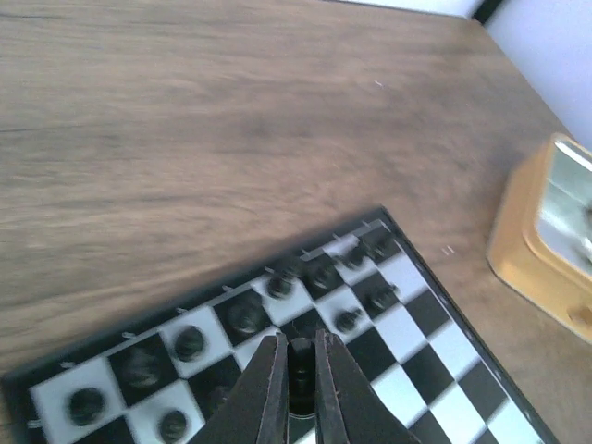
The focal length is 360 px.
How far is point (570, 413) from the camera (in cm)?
28.7
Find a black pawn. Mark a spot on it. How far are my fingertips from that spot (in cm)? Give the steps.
Where the fingertips would meet: pixel (301, 357), depth ≈ 9.5 cm
Black pawn: pixel (87, 401), depth ≈ 18.1 cm
Ahead = object depth − fingertip depth = 18.1 − 9.5 = 8.6 cm
Right of the fingertips ≈ -10.8 cm
Down from the fingertips ≈ 5.5 cm
Straight-line distance = √(ahead² + right² + down²) = √(8.6² + (-10.8)² + 5.5²) = 14.9 cm
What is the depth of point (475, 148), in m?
0.434
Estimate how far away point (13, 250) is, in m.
0.224
